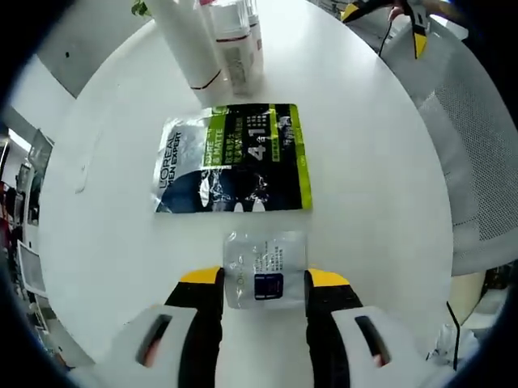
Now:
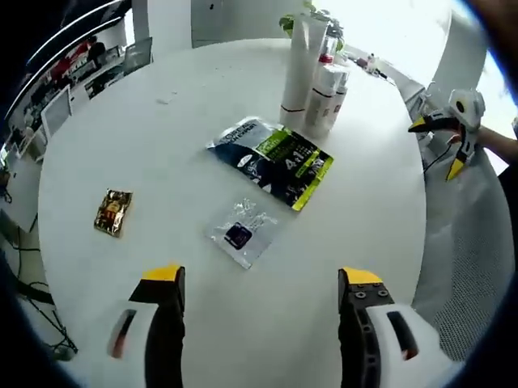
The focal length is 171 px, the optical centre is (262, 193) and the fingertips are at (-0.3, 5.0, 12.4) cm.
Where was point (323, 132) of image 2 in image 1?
[257, 80]
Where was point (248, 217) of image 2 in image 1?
[261, 257]
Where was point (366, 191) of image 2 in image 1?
[351, 116]
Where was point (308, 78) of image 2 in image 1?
[200, 32]
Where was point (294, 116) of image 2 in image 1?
[214, 87]
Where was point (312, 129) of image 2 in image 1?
[246, 86]
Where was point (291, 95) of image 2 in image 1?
[195, 66]
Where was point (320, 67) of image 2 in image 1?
[208, 10]
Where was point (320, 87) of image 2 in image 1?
[223, 34]
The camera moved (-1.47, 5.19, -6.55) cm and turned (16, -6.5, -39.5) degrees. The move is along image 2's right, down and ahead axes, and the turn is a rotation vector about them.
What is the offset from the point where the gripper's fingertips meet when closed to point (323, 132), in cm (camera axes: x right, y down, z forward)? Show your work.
In image 1: (257, 80)
Lens distortion: too large to triangulate
Depth ≈ 26.3 cm
Right of the camera ≈ 10.3 cm
Down from the camera ≈ -10.4 cm
From the fingertips = (right, down, depth) - fingertips = (10.3, -10.4, 26.3) - (-0.3, 5.0, 12.4) = (10.6, -15.4, 13.9) cm
Between the fingers? no
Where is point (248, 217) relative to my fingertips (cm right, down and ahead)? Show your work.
In image 1: (261, 257)
Lens distortion: small
With the camera's turn undone = (261, 257) rotated by (-16, 6.5, 39.5) degrees = (217, 303)
Shift in y = 303 - 217 = 86 px
Pixels from centre = 303 - 193 = 110 px
Depth = (focal length * move down - pixels from centre * move ahead) / shift = (171 * 5.19 - 110 * (-6.55)) / 86 = (887.49 - (-720.5)) / 86 = 1607.99 / 86 = 18.7 cm
Right of the camera = (x - centre x) * depth / focal length = (248 - 262) * 18.7 / 171 = -1.5 cm
Down from the camera = (y - centre y) * depth / focal length = (217 - 193) * 18.7 / 171 = 2.6 cm
From the fingertips = (right, down, depth) - fingertips = (-1.5, 2.6, 18.7) - (-0.3, 5.0, 12.4) = (-1.2, -2.4, 6.3) cm
Between the fingers? no
